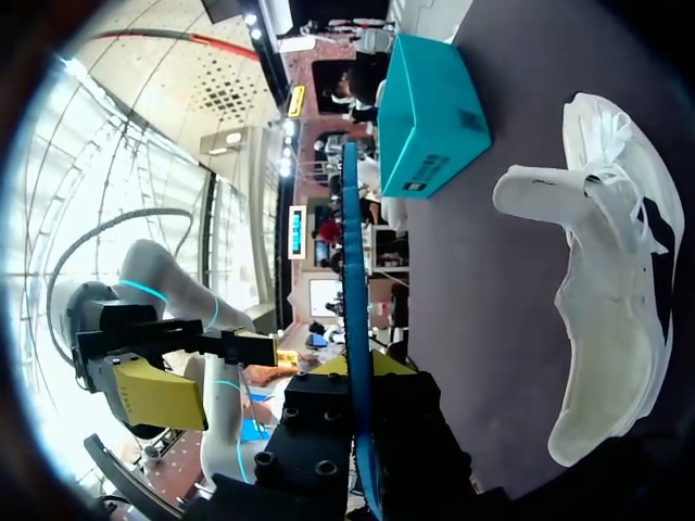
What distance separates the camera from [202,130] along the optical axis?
424.7 cm

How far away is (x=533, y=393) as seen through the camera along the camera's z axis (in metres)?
0.21

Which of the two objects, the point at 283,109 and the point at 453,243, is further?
the point at 283,109

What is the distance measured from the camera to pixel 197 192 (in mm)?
4652

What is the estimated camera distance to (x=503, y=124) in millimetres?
259

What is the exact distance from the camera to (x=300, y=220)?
638.4cm

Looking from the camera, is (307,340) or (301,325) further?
(301,325)

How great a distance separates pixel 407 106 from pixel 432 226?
1.279 ft

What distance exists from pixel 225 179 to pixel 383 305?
5.64 metres

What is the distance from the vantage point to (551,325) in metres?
0.20

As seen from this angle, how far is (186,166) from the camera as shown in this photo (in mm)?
4114

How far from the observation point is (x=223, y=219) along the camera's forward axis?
5.40 metres

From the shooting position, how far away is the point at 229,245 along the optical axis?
562.4 centimetres

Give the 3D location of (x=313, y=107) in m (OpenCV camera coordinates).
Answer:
(-1.415, -4.502, 5.226)

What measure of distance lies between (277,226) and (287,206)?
2.197 feet

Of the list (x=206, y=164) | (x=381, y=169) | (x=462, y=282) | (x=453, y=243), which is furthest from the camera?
(x=206, y=164)

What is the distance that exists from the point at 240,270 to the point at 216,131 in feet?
13.52

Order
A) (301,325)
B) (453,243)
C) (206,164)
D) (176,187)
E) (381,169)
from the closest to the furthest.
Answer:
(453,243) < (381,169) < (176,187) < (206,164) < (301,325)

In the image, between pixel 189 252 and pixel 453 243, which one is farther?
pixel 189 252

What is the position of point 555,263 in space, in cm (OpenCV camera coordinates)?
(22.9, -0.5, 20.2)

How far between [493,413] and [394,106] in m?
0.82

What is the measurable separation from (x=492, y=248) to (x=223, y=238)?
6647 mm

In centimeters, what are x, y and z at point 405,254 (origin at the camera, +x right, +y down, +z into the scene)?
(51.2, -15.2, 273.8)
